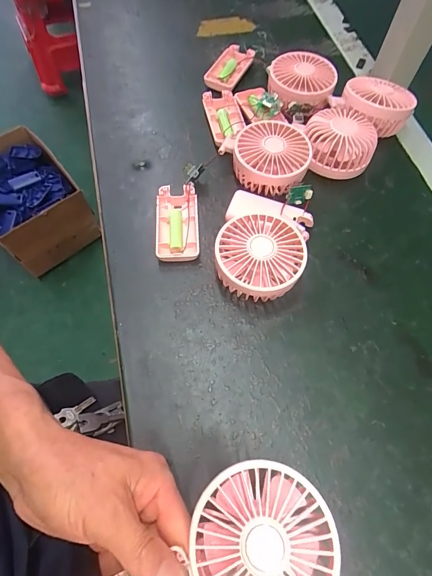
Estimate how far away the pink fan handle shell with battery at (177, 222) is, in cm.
37.2
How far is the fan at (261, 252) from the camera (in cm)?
34.8
